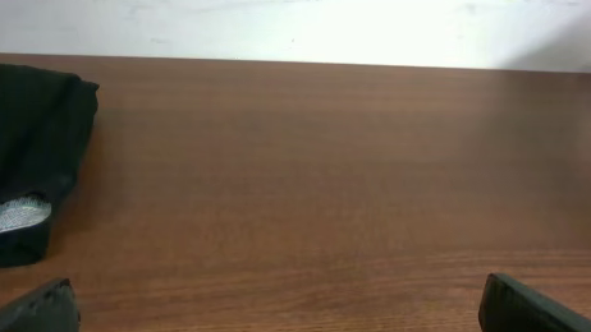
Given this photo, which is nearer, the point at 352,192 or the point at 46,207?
the point at 46,207

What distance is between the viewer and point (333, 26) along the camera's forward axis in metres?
0.60

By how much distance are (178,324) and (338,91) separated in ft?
1.24

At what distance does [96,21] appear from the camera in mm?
542

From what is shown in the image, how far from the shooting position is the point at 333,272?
31.1 centimetres

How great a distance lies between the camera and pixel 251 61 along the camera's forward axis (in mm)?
602

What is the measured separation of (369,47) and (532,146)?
0.27m

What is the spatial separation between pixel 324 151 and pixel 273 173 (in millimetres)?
69

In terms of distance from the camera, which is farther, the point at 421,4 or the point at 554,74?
the point at 554,74

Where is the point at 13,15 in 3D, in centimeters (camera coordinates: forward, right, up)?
(52.1, -37.0, 19.7)

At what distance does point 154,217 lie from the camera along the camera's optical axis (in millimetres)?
334

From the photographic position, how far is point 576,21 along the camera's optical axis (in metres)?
0.67

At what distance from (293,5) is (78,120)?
340 millimetres

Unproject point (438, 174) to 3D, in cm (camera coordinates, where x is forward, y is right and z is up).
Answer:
(42.9, 14.5, -0.8)

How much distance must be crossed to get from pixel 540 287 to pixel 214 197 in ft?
0.88

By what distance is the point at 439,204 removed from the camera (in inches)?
15.31

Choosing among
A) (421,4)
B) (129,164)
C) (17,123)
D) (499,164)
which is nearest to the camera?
(17,123)

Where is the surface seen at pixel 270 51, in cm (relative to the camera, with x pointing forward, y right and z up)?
(60.8, -3.7, 16.9)

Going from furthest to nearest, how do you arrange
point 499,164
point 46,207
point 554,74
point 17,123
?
point 554,74 → point 499,164 → point 17,123 → point 46,207

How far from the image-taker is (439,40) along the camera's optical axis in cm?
64.5

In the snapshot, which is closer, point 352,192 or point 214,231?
point 214,231

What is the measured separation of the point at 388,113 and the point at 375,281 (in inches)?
10.60

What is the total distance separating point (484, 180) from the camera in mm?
430
